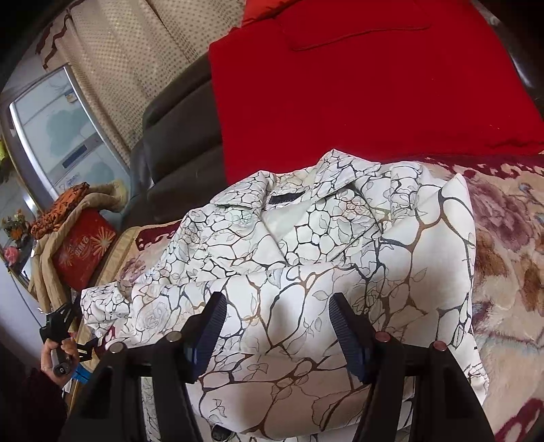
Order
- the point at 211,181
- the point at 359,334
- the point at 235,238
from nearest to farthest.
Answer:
the point at 359,334
the point at 235,238
the point at 211,181

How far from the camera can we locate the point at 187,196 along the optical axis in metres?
0.593

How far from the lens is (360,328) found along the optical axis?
8.1cm

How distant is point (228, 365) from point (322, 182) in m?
0.267

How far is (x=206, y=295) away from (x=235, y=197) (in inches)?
7.99

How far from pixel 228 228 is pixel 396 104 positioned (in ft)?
1.339

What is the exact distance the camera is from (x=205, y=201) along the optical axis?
1.848 feet

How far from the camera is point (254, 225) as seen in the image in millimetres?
318

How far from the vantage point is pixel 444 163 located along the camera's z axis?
239 mm

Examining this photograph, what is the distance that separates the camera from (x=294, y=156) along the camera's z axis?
1.379ft

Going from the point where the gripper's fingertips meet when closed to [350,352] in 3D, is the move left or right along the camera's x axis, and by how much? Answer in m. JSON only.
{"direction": "right", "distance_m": 0.033}

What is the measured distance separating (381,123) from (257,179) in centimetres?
27.9

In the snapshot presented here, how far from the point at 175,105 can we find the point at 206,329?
79.8cm

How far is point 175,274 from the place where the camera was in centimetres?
31.5

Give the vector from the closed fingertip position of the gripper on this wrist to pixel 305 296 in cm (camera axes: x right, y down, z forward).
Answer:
(2.8, 1.8, 5.6)

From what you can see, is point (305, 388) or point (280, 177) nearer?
point (305, 388)

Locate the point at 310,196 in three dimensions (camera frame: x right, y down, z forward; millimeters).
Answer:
(55, -63, 301)

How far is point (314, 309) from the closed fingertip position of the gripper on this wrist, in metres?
0.063

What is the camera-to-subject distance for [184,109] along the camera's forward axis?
1.841 ft

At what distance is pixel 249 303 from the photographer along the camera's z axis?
0.201 metres

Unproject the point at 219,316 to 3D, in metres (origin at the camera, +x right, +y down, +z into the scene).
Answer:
(-0.030, 0.043, 0.106)

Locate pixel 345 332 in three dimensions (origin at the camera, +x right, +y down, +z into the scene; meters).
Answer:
(0.034, 0.044, 0.086)

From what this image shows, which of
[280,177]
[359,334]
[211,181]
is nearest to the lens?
[359,334]

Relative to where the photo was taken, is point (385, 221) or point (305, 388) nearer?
point (305, 388)

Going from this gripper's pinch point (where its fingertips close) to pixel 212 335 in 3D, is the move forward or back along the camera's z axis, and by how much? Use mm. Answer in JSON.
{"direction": "back", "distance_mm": 38}

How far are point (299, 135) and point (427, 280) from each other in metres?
0.392
